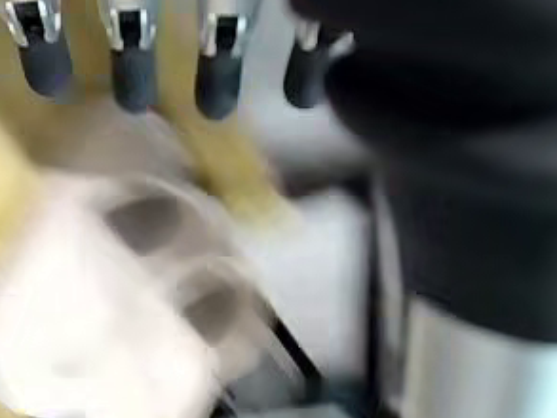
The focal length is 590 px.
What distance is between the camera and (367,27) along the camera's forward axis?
0.09 meters

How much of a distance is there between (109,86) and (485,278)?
1.240 ft

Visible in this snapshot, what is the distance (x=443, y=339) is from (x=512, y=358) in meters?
0.01

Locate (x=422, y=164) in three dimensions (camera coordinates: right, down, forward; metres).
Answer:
(0.024, -0.007, 0.102)

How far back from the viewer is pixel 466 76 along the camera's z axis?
3.41 inches

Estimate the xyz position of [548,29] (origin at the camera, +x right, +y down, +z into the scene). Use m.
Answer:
(0.031, -0.021, 0.073)

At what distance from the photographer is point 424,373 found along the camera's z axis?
0.15m

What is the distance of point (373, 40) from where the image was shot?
8.7 centimetres

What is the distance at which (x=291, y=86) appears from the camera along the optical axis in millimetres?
216

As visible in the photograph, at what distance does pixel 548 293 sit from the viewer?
112 millimetres

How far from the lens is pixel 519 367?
0.13 m

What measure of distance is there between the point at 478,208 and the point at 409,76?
0.03 meters

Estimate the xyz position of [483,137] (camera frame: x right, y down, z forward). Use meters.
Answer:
(0.030, -0.011, 0.092)

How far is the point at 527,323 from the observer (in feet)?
0.40

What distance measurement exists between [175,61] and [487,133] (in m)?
0.37

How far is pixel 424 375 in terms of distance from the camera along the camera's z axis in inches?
5.95
